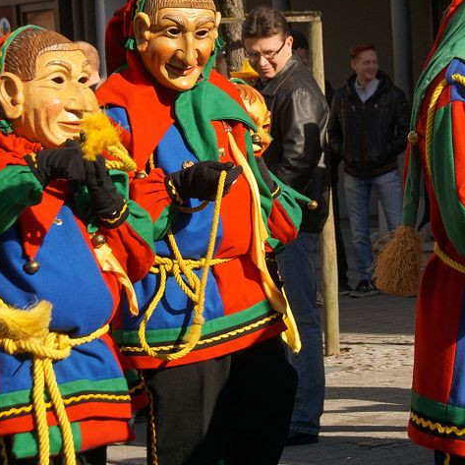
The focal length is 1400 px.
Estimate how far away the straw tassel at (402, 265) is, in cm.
380.3
